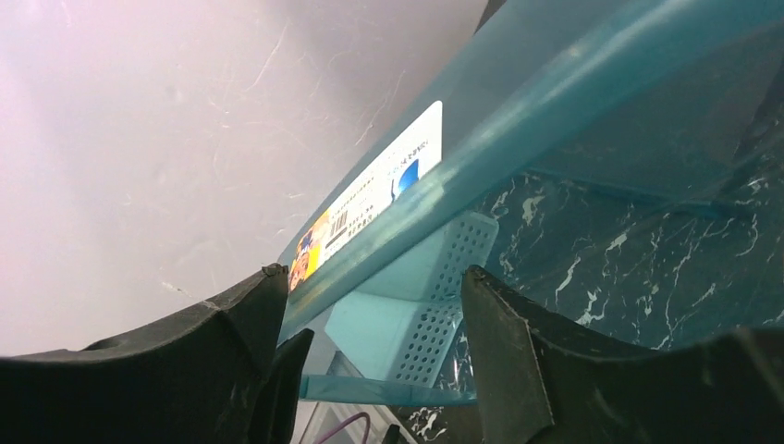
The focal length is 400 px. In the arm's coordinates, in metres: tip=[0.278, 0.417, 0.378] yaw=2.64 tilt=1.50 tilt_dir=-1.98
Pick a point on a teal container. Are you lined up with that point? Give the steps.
Teal container: at (567, 170)
Spot straight below the gripper: (705, 387)
Error right in the image ≈ -0.034 m
Error up in the image ≈ 0.240 m
Image right, in the arm's axes = (cos(yaw), sin(yaw)) = (cos(2.64), sin(2.64)) = (-0.877, 0.481)
Image up, in the arm's axes = (-sin(yaw), cos(yaw)) = (-0.481, -0.877)
Move = error right × image right + error up × image up = -0.034 × (-0.877, 0.481) + 0.240 × (-0.481, -0.877) = (-0.086, -0.227) m
New position = tip + move = (0.278, 0.417) + (-0.086, -0.227) = (0.192, 0.190) m
Length of the move = √((-0.086)² + (-0.227)²) = 0.243 m
Lined up (within 0.02 m)? 0.243 ≥ 0.02, so no
